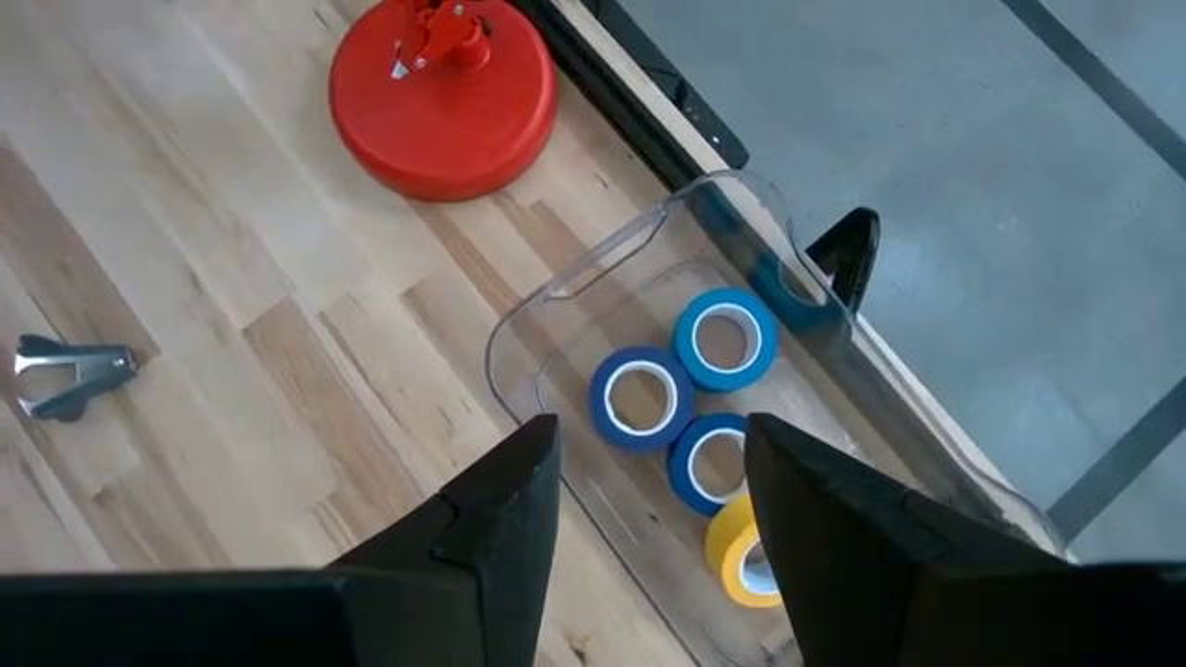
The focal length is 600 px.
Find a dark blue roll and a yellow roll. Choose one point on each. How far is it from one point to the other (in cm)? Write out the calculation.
Dark blue roll: pixel (636, 360), depth ≈ 35.3 cm
Yellow roll: pixel (747, 577), depth ≈ 32.2 cm
Offset in the image plane ≈ 13.0 cm
Depth offset = 35.3 − 32.2 = 3.1 cm
Total distance = √(offset in the image plane² + depth offset²) = √(13.0² + 3.1²) = 13.4 cm
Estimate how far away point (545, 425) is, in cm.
9.9
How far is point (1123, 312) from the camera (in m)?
1.291
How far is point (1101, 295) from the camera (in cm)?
129.6
